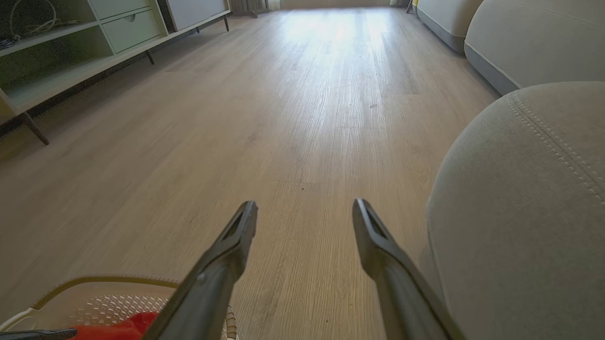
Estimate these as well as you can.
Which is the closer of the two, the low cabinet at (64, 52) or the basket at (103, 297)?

the basket

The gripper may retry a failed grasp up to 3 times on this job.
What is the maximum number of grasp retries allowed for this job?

3 retries

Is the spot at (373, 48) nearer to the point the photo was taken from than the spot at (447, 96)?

no

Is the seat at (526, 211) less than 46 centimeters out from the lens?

yes

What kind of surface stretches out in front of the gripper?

It is a wood-look plank floor in what looks like a living room.

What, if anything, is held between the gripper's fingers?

Nothing is held; the fingers are open with only floor visible between them.

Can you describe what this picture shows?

A gripper's two dark fingers point along a wood-look floor, with grey upholstered furniture on the right, a low cabinet on the left and a basket with something red in it at the lower left.

